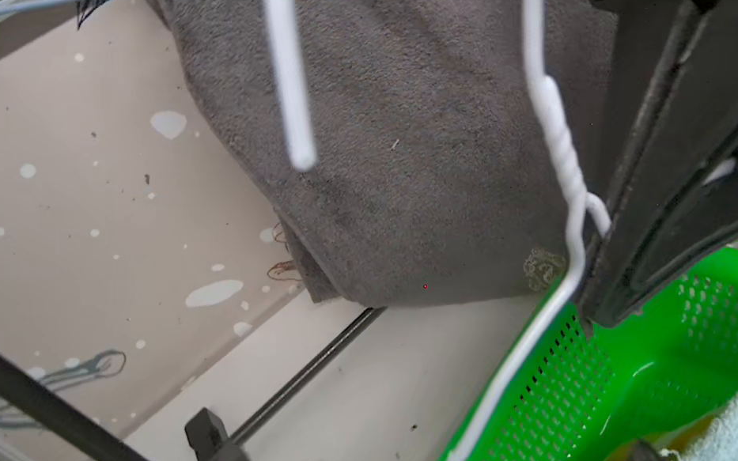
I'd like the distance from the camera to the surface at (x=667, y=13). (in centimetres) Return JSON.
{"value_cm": 11.7}

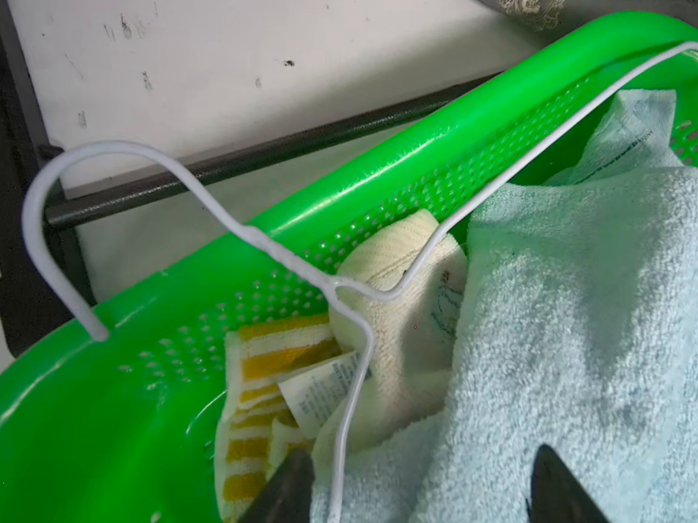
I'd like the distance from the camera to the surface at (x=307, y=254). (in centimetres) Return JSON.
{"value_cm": 17.0}

